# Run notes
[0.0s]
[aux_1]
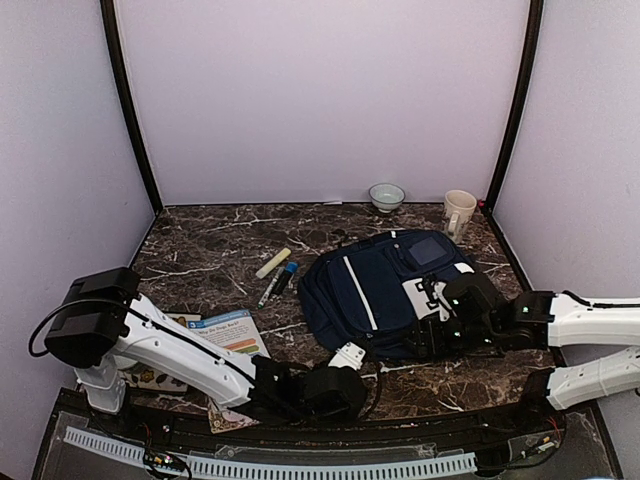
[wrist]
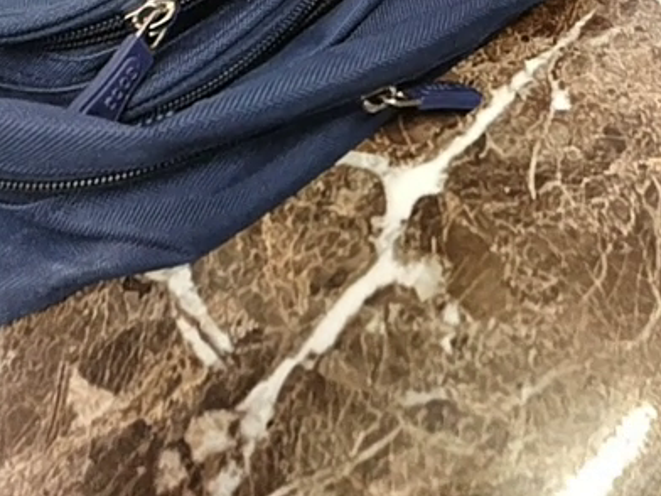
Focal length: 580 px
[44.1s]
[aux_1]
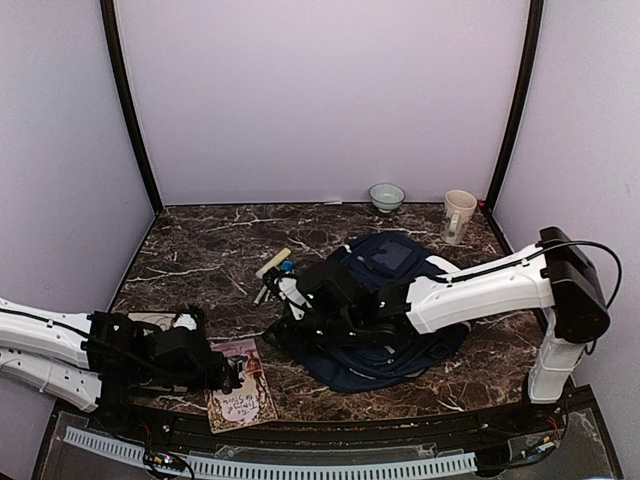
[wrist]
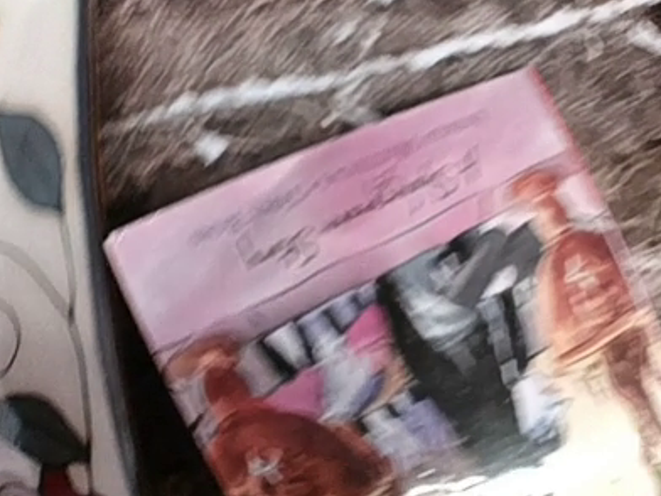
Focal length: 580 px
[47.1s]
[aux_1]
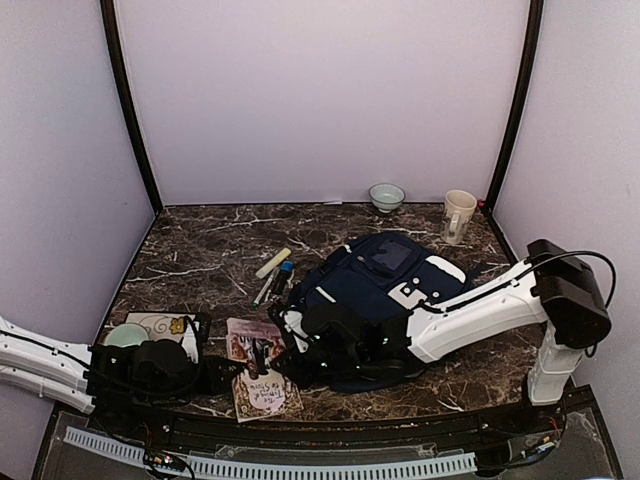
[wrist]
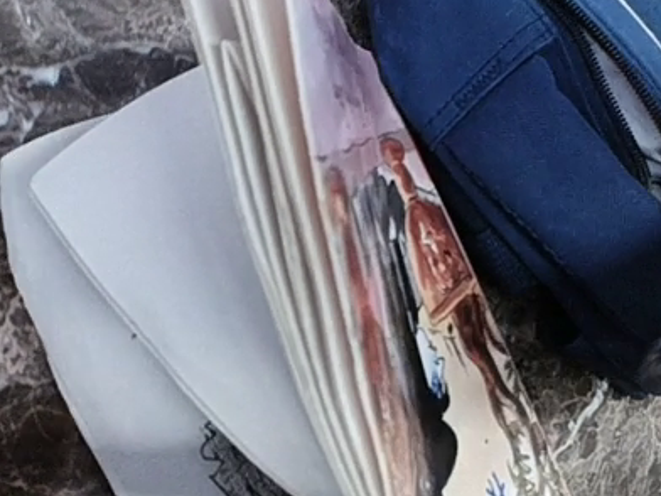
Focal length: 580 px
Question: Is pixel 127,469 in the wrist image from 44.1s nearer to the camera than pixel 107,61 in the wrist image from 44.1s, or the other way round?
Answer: Pixel 127,469 in the wrist image from 44.1s

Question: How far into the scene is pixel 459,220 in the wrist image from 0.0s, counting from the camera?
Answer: 152 mm

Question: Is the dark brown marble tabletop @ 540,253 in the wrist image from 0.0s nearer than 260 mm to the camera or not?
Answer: Yes

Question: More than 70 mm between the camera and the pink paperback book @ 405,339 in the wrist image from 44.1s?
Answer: Yes

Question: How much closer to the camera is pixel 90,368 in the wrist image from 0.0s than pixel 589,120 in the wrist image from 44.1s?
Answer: 25 mm

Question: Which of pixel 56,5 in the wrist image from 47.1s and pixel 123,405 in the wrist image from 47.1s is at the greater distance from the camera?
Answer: Pixel 56,5 in the wrist image from 47.1s

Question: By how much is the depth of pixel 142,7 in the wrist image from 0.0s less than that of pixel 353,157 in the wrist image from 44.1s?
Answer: 27 mm

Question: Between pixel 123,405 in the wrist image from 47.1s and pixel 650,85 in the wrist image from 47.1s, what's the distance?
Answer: 192 mm

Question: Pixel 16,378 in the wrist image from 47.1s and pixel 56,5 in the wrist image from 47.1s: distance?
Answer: 110 mm

